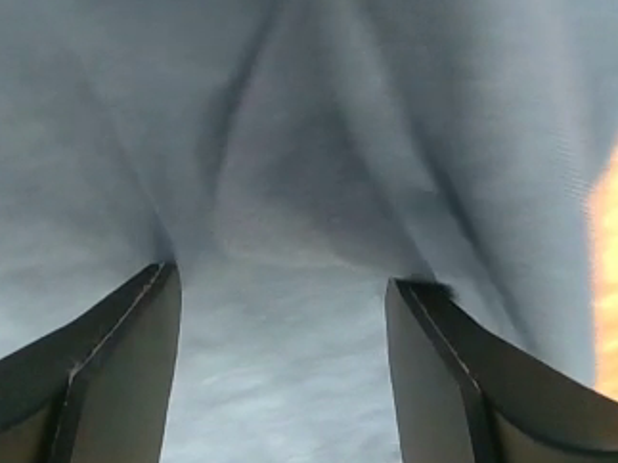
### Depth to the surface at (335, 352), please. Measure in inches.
About 6.8 in from the camera.

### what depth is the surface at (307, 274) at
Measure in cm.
It's 15.3 cm away.

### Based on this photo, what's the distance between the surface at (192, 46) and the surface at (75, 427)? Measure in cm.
Looks like 6.4 cm.

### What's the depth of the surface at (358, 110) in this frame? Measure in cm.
Estimated at 12.8 cm.

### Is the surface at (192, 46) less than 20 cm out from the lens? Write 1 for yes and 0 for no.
1

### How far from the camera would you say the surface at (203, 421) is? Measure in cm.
That's 18.5 cm.

